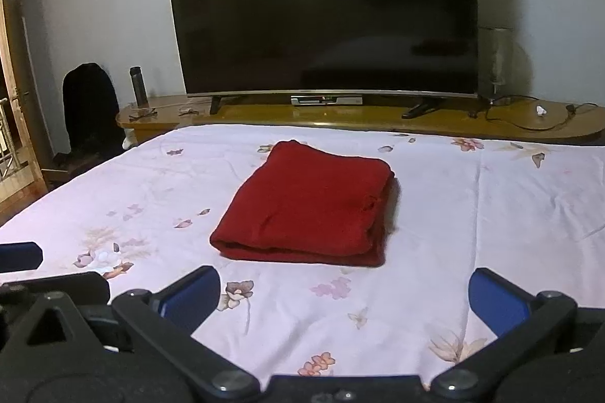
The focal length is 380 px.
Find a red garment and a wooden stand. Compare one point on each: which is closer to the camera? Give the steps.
Red garment: pixel (311, 206), depth ~ 51.8 cm
Wooden stand: pixel (517, 120), depth ~ 110.5 cm
Compare the depths: 51.8 < 110.5
Answer: red garment
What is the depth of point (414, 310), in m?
0.383
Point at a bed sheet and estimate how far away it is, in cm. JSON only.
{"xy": [597, 225], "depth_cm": 45.9}
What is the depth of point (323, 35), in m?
1.232
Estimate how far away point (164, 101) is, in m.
1.764
